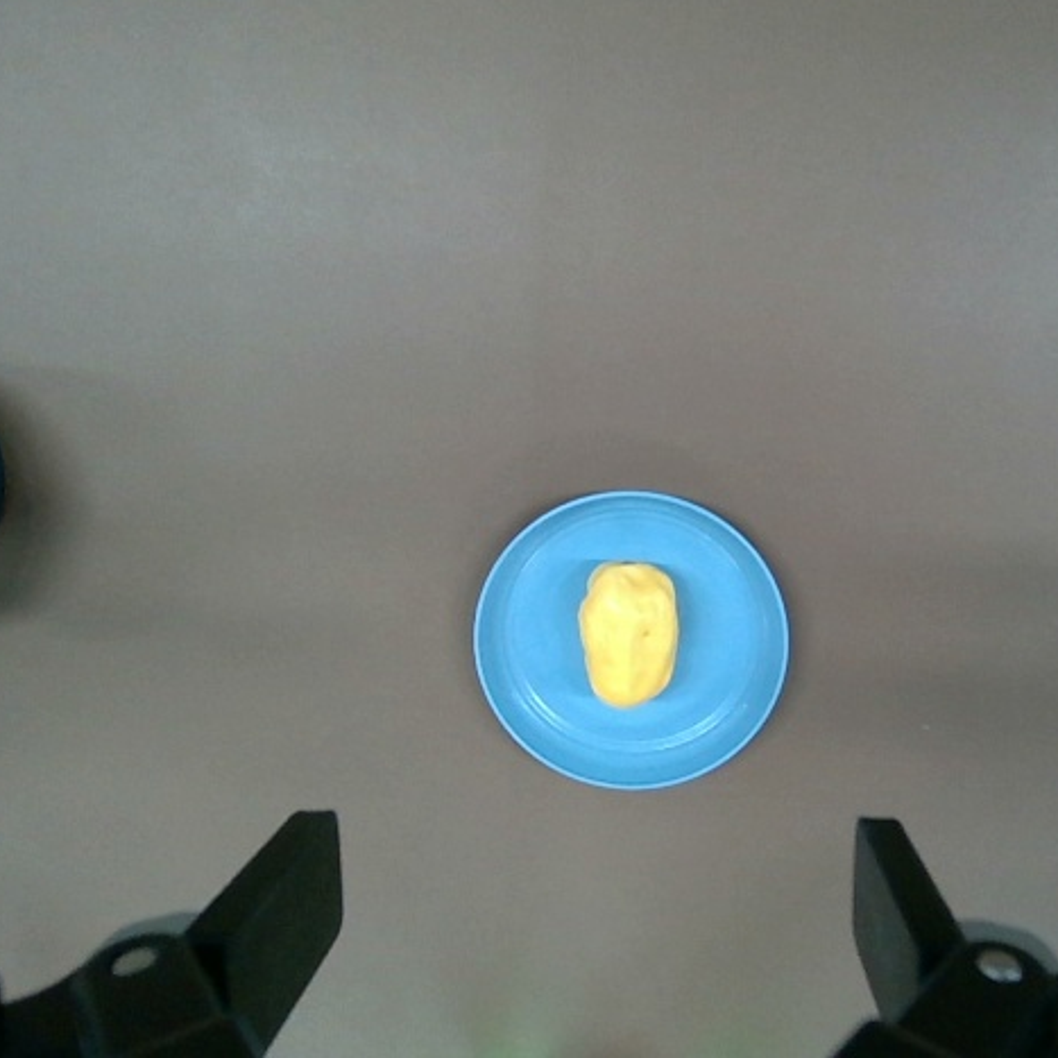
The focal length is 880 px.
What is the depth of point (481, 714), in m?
0.586
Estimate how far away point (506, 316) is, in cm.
53.4
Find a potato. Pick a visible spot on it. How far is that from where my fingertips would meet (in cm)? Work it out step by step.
Where the fingertips would meet: at (604, 837), depth: about 16.4 cm
Potato: at (628, 635), depth: about 51.7 cm
Forward = object depth - fingertip depth = 51.7 - 16.4 = 35.3 cm
Right of the fingertips: about -0.9 cm
Down from the fingertips: about 0.9 cm
Distance = sqrt(forward^2 + right^2 + down^2) = sqrt(35.3^2 + (-0.9)^2 + 0.9^2) = 35.3 cm
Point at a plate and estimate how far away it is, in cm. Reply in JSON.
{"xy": [517, 651], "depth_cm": 57.0}
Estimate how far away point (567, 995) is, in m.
0.626
